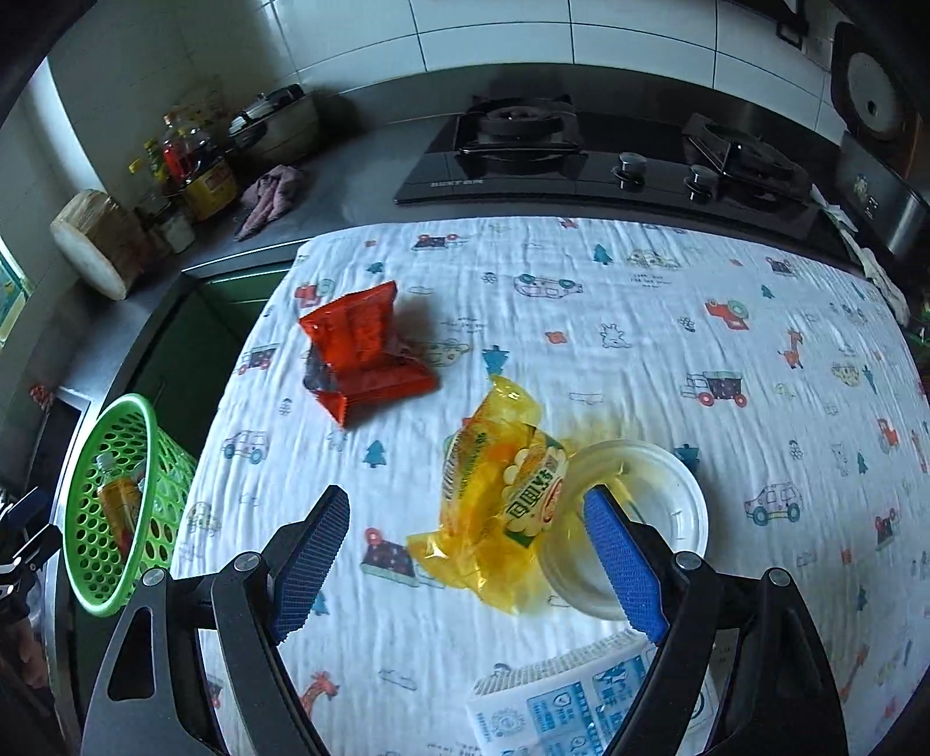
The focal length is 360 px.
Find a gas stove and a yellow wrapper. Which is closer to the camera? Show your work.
Gas stove: at (547, 150), depth ≈ 43.9 cm
Yellow wrapper: at (501, 471), depth ≈ 14.4 cm
Compare the depths: 14.4 < 43.9
Answer: yellow wrapper
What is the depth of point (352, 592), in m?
0.18
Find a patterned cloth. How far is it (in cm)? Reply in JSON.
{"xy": [760, 363], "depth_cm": 20.5}
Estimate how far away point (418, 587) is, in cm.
17.6
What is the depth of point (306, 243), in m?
0.39
